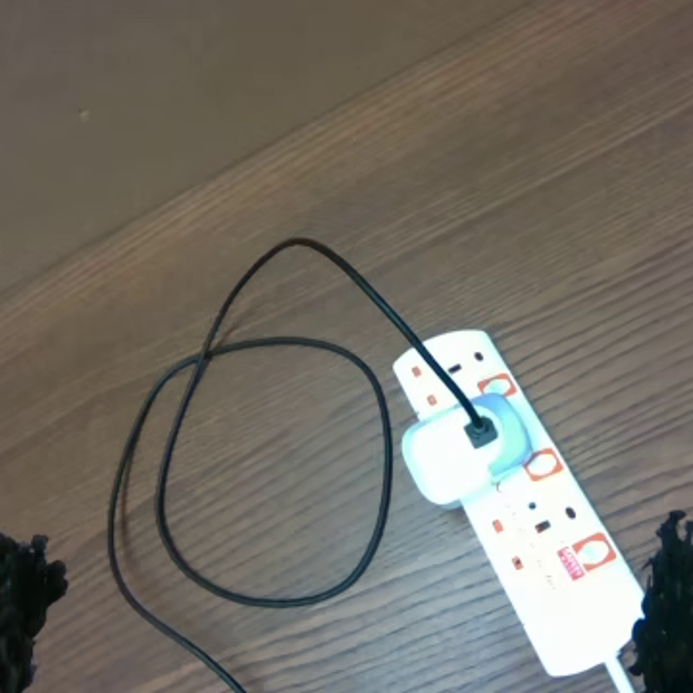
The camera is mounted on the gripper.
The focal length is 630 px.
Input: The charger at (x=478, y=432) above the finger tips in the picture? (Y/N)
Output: Y
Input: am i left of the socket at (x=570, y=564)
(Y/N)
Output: Y
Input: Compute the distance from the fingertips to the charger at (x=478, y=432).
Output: 258 millimetres
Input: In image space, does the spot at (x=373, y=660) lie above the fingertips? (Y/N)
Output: N
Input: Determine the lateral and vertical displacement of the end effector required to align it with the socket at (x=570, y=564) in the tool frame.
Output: right 119 millimetres, down 179 millimetres
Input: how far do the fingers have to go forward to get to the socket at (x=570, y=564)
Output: 188 millimetres
